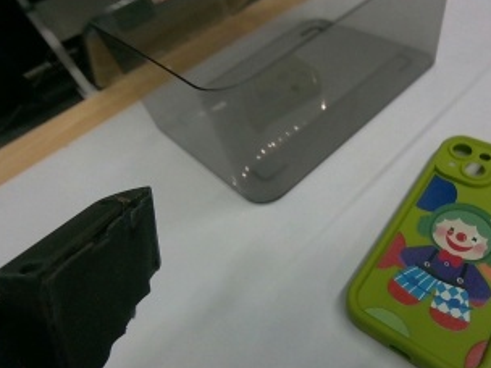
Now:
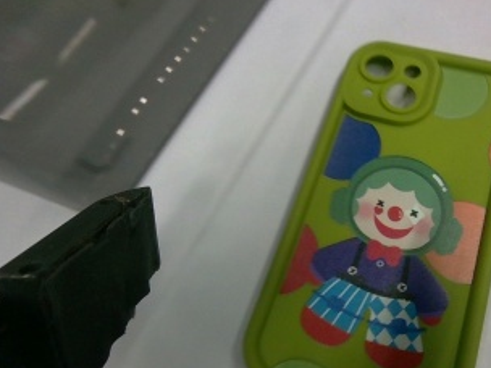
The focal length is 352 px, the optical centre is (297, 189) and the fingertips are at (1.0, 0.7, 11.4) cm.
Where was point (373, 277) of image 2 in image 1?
[440, 270]
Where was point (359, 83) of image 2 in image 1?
[447, 157]
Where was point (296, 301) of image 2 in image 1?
[386, 273]
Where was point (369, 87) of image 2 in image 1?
[453, 161]
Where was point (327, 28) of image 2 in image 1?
[428, 124]
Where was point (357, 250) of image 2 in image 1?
[432, 253]
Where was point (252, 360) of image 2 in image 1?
[352, 302]
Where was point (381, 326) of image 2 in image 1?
[442, 300]
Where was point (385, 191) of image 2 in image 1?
[456, 222]
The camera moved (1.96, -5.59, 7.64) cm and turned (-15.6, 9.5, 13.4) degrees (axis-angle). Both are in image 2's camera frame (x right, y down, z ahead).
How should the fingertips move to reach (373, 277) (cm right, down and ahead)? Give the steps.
Same point in image 1: (440, 270)
Lens distortion: small
Corrected for the turn = (440, 270) rotated by (15.6, -9.5, -13.4) degrees = (377, 145)
Shift in y = 145 - 277 = -132 px
Pixels from centre = 145 - 189 = -44 px
Depth = (focal length · move down - pixels from centre · move ahead) / shift = (352 · (-5.59) - (-44) · 7.64) / (-132) = (-1967.68 - (-336.16)) / (-132) = -1631.52 / (-132) = 12.4 cm
Right of the camera = (x - centre x) · depth / focal length = (373 - 297) · 12.4 / 352 = 2.7 cm
Down from the camera = (y - centre y) · depth / focal length = (277 - 189) · 12.4 / 352 = 3.1 cm
From the fingertips = (right, down, depth) - fingertips = (2.7, 3.1, 12.4) - (1.0, 0.7, 11.4) = (1.7, 2.4, 1.0) cm
Would closing now pinch that exact spot? no
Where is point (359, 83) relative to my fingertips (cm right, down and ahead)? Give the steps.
Same point in image 1: (447, 157)
Lens distortion: small
Corrected for the turn = (447, 157) rotated by (15.6, -9.5, -13.4) degrees = (368, 32)
Shift in y = 32 - 83 = -51 px
Pixels from centre = 32 - 189 = -157 px
Depth = (focal length · move down - pixels from centre · move ahead) / shift = (352 · (-5.59) - (-157) · 7.64) / (-51) = (-1967.68 - (-1199.48)) / (-51) = -768.2 / (-51) = 15.1 cm
Right of the camera = (x - centre x) · depth / focal length = (359 - 297) · 15.1 / 352 = 2.7 cm
Down from the camera = (y - centre y) · depth / focal length = (83 - 189) · 15.1 / 352 = -4.5 cm
From the fingertips = (right, down, depth) - fingertips = (2.7, -4.5, 15.1) - (1.0, 0.7, 11.4) = (1.7, -5.2, 3.7) cm
Would closing now pinch that exact spot? no
